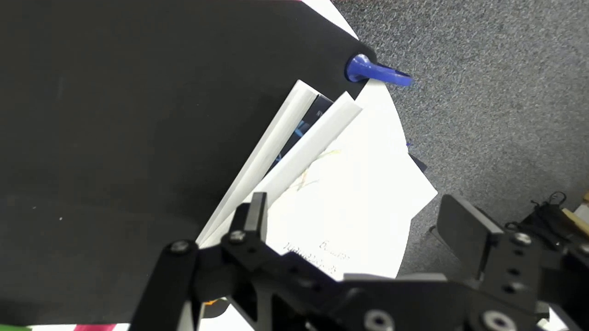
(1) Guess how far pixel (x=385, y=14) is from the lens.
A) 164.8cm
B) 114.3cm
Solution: B)
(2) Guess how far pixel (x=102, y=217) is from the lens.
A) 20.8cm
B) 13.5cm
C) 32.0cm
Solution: C)
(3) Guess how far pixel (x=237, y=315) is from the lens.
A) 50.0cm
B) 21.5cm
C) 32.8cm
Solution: A)
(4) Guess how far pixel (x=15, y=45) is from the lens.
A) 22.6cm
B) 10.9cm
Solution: A)
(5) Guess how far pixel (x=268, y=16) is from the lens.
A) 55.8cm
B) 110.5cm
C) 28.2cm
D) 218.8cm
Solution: C)
